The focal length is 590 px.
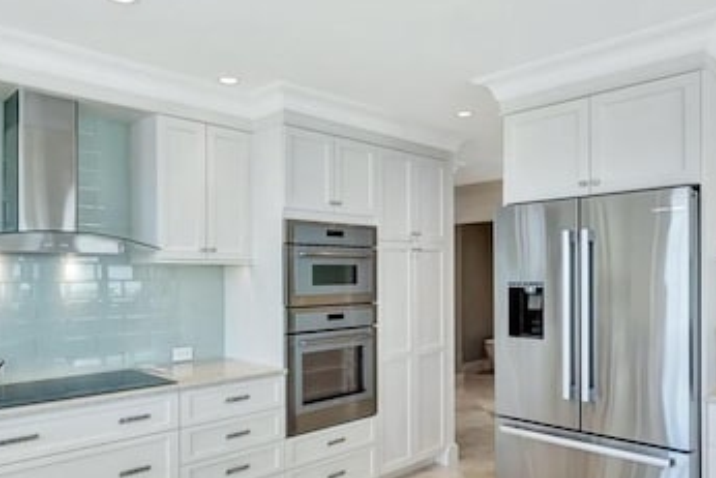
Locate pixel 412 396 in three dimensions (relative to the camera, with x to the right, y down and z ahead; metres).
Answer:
(0.40, 1.15, 4.20)

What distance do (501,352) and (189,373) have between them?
1.72 metres

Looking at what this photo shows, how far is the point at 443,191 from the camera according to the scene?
180 inches

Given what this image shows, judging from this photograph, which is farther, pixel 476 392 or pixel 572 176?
pixel 476 392

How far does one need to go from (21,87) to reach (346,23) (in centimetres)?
156

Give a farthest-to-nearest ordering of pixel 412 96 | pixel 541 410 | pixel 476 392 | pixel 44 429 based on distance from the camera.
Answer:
pixel 476 392 → pixel 412 96 → pixel 541 410 → pixel 44 429

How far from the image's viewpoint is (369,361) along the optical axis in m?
3.88

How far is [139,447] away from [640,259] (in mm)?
2494

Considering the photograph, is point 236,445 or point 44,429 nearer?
point 44,429

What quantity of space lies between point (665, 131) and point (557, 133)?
512mm

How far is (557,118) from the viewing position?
311 cm

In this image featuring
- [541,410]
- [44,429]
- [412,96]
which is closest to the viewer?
[44,429]

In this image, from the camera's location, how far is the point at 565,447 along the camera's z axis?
9.34 feet

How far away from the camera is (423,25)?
268 centimetres

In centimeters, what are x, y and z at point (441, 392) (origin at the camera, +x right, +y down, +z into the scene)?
(64, 119, 444)

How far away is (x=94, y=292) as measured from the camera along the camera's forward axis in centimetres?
326

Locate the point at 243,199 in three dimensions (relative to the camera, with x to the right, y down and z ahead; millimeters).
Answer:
(-706, -227, 3645)

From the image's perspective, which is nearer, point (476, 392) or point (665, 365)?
point (665, 365)

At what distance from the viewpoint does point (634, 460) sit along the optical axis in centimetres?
263

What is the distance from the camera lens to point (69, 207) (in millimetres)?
2931

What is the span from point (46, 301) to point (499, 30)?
2.61m

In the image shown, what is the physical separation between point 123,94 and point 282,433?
6.75ft

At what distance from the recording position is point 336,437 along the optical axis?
366 centimetres
